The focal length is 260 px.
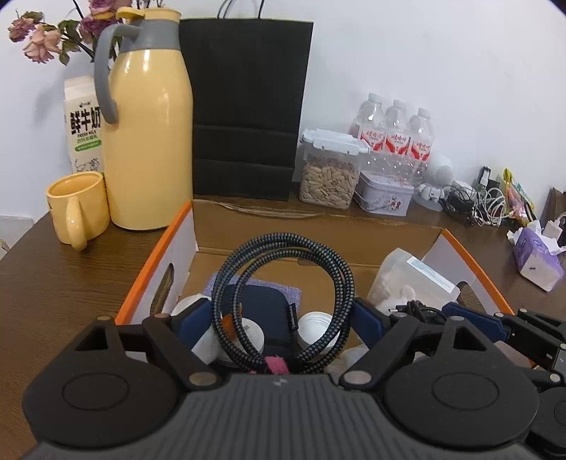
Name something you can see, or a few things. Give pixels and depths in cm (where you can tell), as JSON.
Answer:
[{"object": "seed container", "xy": [329, 173], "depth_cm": 44.4}, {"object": "jug", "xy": [149, 141], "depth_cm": 28.6}, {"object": "tissue pack", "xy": [537, 258]}, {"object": "open box", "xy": [463, 254], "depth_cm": 26.0}, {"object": "table", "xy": [53, 283]}, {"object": "cardboard box", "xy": [198, 226], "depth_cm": 29.7}]

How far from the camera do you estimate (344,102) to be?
499 mm

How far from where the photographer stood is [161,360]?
7.1cm

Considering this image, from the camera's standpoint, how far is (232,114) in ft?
1.32

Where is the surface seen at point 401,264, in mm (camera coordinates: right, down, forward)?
(115, 27, 235)

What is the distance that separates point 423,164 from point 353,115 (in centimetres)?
19.3

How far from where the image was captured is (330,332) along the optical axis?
0.13 metres

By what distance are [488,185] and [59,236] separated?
94.8 cm

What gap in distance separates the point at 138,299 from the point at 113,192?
0.23m

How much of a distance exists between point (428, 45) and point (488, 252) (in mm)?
478

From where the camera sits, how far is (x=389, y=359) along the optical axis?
0.220 ft

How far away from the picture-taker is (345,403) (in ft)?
0.16

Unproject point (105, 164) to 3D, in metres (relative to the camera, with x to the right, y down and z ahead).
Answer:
(-0.245, -0.101, 0.298)

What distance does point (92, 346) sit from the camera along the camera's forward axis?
0.236 ft

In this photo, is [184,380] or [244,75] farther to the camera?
[244,75]

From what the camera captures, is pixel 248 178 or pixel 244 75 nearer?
pixel 244 75

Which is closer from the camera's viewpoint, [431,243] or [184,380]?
[184,380]

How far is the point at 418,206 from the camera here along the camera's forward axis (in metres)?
0.57
